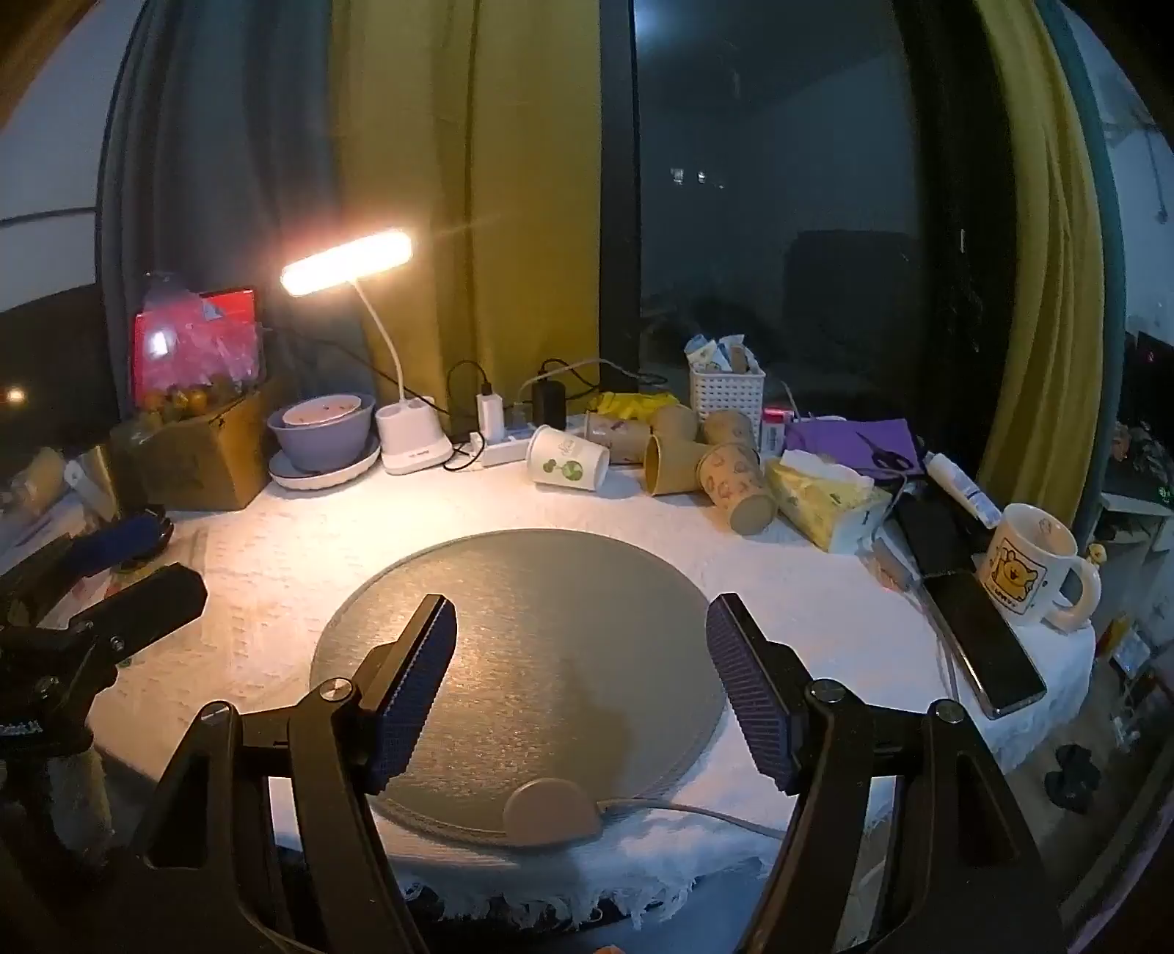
To widen the gap between the white paper cup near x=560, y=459 and the yellow tissue pack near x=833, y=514 by nudging only the yellow tissue pack, which side of the yellow tissue pack do you touch, left or right, in the camera's view?
Answer:
left
Drawing a vertical divider line midway between the yellow tissue pack and the white paper cup, which side of it is the white paper cup on, left or right?
Answer:
left
